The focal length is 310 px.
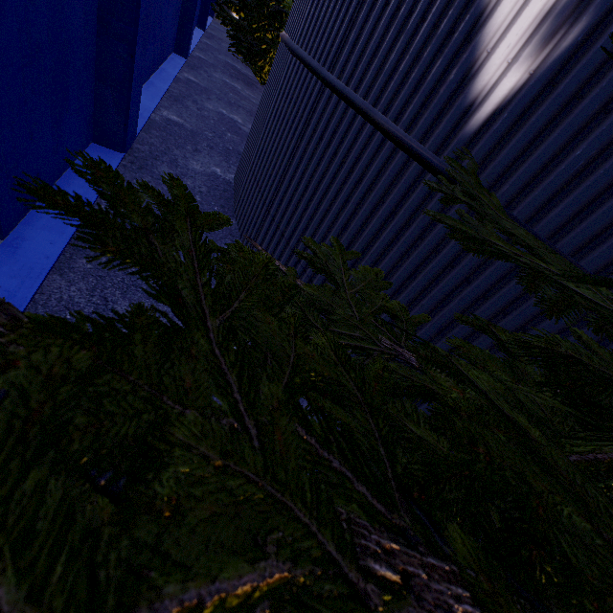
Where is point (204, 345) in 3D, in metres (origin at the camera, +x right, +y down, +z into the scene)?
(-0.21, 0.08, 0.62)

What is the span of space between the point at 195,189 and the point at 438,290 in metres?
5.16

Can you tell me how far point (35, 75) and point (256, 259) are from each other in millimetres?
4050

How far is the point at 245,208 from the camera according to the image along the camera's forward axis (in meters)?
5.52

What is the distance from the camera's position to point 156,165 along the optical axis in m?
5.95

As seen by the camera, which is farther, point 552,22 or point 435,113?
point 435,113

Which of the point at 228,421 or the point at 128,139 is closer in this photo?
the point at 228,421

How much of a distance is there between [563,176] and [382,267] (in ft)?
4.97

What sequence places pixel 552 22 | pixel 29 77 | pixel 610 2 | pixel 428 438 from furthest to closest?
1. pixel 29 77
2. pixel 552 22
3. pixel 610 2
4. pixel 428 438

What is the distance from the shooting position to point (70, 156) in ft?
15.0

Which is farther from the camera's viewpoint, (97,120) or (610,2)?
(97,120)

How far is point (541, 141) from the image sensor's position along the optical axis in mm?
2121

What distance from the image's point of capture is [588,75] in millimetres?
1919

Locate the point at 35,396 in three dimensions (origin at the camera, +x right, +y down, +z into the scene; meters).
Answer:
(-0.32, 0.11, 0.36)

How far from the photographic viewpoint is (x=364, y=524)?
1.52 feet

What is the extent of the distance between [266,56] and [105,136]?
1286 centimetres

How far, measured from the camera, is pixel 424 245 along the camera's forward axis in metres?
2.80

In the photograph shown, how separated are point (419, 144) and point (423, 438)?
2.47 meters

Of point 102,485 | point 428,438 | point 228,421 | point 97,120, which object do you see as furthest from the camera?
point 97,120

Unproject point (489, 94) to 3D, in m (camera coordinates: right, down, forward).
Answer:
(1.37, -1.59, 2.29)

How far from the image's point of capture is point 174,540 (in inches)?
13.5

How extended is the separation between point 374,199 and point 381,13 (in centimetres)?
175

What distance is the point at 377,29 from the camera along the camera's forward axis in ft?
9.82
